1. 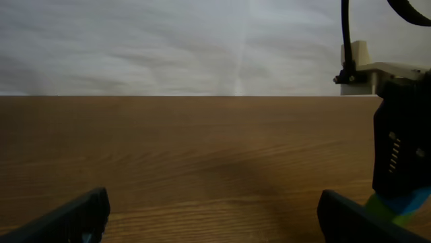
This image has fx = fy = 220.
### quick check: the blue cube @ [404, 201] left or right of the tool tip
Looks like right.

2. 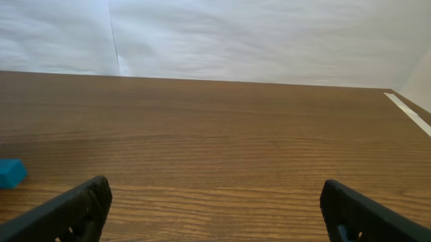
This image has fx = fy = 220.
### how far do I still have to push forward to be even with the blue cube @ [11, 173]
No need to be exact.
Estimated 140 millimetres.

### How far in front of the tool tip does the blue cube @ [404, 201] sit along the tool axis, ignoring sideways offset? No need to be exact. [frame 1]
Roughly 91 millimetres.

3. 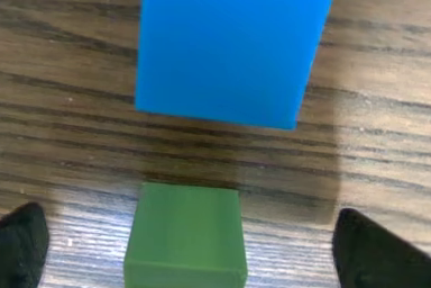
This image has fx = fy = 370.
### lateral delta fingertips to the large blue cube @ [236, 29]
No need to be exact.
I'd say 7 millimetres to the right.

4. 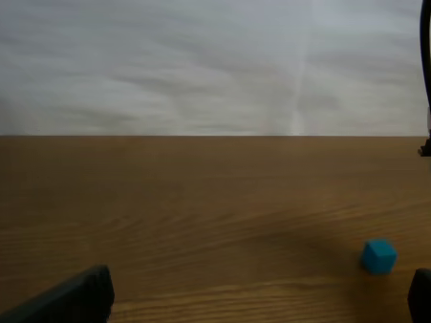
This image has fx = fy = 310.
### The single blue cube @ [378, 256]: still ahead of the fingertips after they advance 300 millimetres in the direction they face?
No

